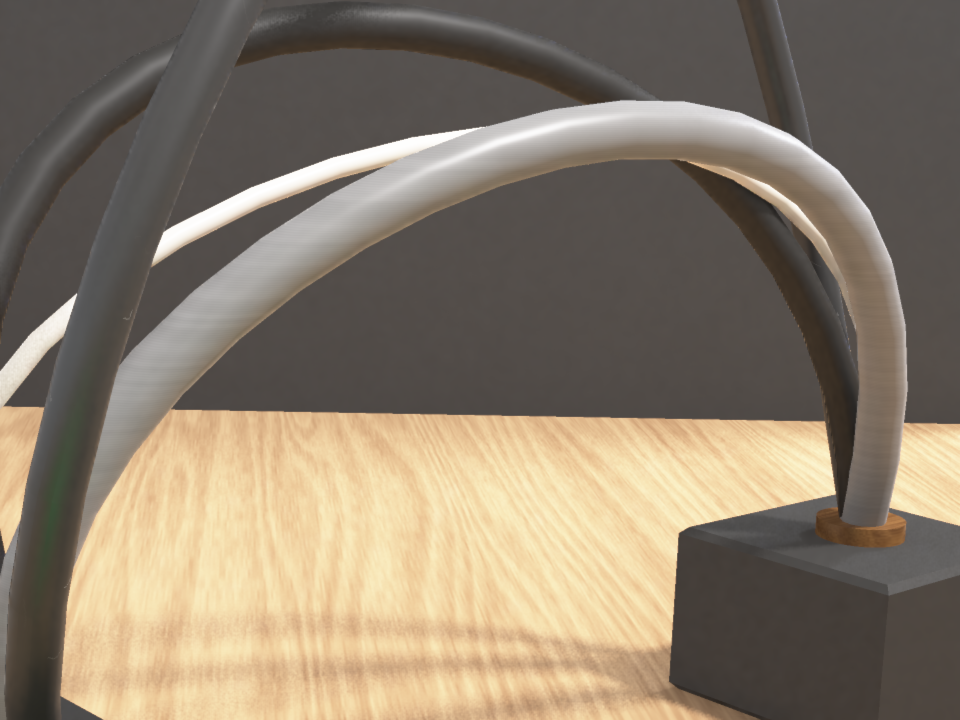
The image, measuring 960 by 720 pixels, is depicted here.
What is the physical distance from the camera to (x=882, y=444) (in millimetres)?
510

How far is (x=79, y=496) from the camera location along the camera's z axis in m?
0.318

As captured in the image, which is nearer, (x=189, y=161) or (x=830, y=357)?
(x=189, y=161)

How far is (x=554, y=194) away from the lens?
35.32 inches

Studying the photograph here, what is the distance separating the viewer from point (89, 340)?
1.016ft

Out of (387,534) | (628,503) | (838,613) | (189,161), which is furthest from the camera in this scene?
(628,503)

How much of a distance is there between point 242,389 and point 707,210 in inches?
9.29

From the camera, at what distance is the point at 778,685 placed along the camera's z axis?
51.7 centimetres

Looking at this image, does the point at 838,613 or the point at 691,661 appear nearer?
the point at 838,613

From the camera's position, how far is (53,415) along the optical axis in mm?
313

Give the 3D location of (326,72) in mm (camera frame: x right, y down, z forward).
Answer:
(-70, -132, 874)

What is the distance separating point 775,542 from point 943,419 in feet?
1.447

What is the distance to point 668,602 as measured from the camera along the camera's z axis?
2.062 ft

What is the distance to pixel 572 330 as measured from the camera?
910 millimetres

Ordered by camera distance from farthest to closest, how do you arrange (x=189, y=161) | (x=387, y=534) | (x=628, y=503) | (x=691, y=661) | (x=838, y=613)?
(x=628, y=503) > (x=387, y=534) > (x=691, y=661) > (x=838, y=613) > (x=189, y=161)

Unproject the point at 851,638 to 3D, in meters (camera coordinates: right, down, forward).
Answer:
(0.097, 0.073, 0.498)

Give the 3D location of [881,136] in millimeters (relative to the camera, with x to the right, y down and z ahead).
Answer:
(192, -107, 911)

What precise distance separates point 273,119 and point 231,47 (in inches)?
22.18

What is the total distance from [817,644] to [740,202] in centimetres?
12.0

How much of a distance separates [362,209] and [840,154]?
0.581 meters

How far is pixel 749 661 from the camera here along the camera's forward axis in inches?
20.63

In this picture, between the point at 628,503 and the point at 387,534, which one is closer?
the point at 387,534

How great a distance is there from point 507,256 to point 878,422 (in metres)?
0.410
